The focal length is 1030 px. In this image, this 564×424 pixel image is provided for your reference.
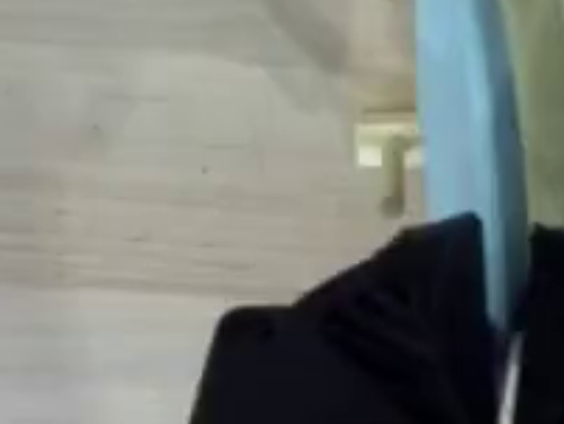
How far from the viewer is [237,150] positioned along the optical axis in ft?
1.213

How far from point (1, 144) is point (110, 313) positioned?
0.072 meters

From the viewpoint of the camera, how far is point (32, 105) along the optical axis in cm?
37.2

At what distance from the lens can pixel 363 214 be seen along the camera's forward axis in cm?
37.4

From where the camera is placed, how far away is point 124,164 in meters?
0.377

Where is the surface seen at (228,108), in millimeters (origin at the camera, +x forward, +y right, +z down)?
(364, -17, -36)

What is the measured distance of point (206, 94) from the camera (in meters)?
0.363

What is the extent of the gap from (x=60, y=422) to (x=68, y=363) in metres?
0.027

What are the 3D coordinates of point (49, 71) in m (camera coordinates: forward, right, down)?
(0.366, -0.076, -0.048)

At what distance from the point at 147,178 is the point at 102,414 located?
0.101 meters

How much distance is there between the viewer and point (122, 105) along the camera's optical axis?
36.8 centimetres

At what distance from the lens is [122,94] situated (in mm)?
367

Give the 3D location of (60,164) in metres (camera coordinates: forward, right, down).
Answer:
(0.380, -0.075, -0.017)

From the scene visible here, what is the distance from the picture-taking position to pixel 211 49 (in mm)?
356

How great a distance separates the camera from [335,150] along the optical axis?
366mm
